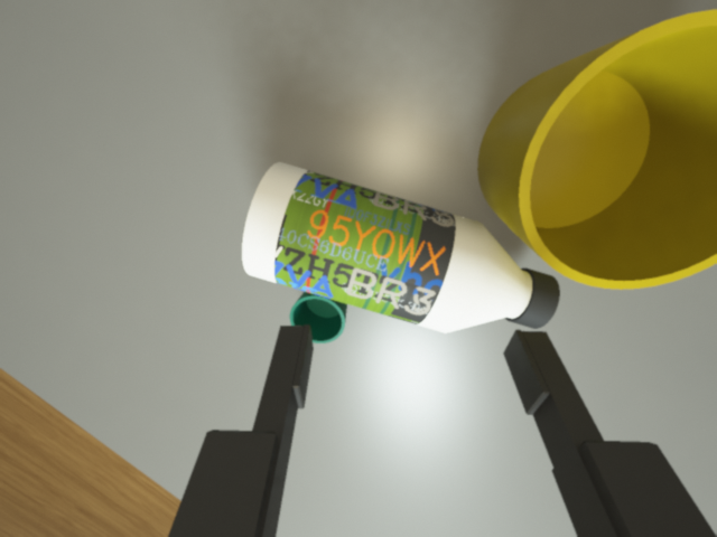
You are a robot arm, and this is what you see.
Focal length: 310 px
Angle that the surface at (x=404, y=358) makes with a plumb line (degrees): 90°
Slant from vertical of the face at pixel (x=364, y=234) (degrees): 57°
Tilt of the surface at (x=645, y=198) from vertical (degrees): 2°
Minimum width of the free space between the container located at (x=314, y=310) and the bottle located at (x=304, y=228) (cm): 0.8 centimetres
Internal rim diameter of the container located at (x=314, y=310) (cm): 3.1 centimetres
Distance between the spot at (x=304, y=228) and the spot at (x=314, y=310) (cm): 9.6 centimetres
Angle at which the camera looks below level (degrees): 65°
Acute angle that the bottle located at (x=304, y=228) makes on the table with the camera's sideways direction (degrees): 15°
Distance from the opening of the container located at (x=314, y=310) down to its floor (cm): 2.4 centimetres
